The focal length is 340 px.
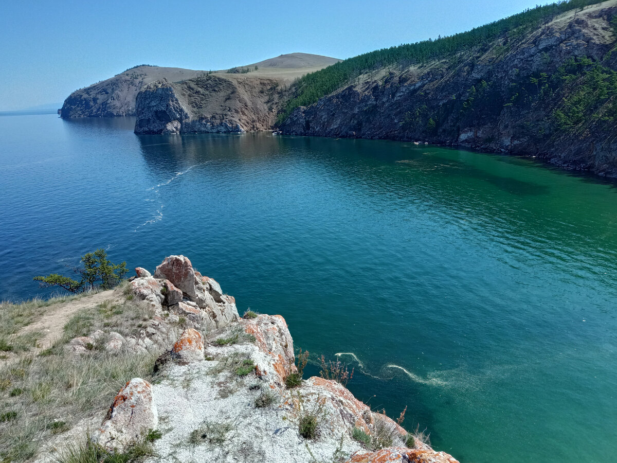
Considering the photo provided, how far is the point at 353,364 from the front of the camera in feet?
99.5

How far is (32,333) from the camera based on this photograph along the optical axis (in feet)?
71.4

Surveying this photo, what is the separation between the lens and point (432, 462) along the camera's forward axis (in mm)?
10711

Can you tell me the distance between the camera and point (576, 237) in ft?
173

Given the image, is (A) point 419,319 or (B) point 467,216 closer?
(A) point 419,319

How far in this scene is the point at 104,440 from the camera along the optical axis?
11.2m

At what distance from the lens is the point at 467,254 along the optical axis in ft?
163

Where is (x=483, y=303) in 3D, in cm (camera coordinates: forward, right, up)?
(3812, 1944, -805)

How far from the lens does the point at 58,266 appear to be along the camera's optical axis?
4906 centimetres

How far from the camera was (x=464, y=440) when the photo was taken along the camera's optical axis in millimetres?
23344

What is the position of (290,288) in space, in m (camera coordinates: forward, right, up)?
(42.88, -2.29, -7.18)

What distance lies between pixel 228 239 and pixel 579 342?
47.7 meters

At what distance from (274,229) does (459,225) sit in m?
32.9

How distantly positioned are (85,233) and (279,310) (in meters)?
43.1

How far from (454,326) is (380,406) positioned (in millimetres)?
13372

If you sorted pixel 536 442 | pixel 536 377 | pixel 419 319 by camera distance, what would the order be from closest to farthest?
pixel 536 442
pixel 536 377
pixel 419 319

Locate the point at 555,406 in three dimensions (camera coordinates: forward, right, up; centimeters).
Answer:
(2561, 1849, -1310)

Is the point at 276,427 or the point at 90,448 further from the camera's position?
the point at 276,427

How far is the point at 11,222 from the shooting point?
65.4m

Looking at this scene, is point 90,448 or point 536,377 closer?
point 90,448

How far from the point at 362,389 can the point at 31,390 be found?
21688 mm

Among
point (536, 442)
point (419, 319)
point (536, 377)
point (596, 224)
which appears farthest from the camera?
point (596, 224)

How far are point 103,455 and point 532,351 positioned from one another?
3398 cm
